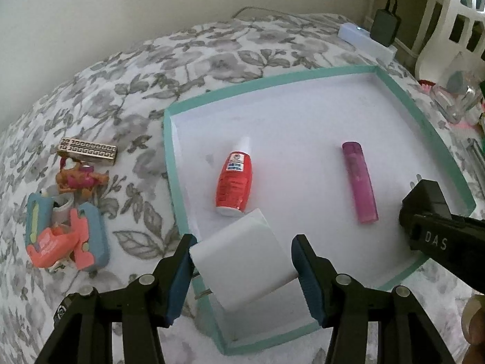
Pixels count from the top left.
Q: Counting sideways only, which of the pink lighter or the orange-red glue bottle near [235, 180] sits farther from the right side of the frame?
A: The orange-red glue bottle
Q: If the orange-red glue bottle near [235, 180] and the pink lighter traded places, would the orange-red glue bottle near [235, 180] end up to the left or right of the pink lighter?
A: Right
